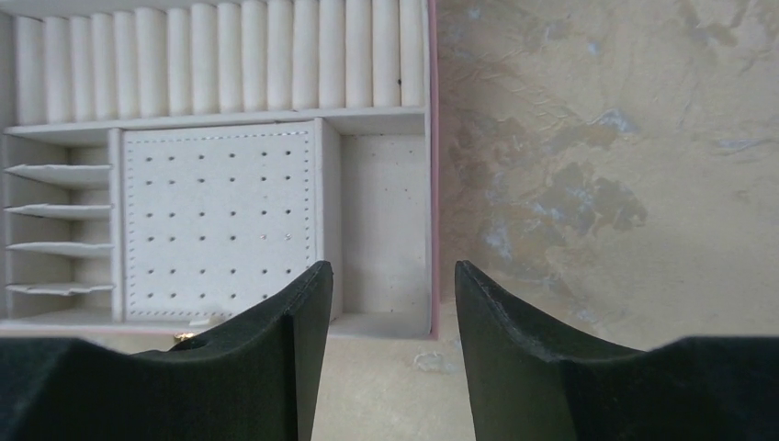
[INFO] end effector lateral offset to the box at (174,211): 4.3 in left.
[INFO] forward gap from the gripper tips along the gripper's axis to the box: 1.8 in.
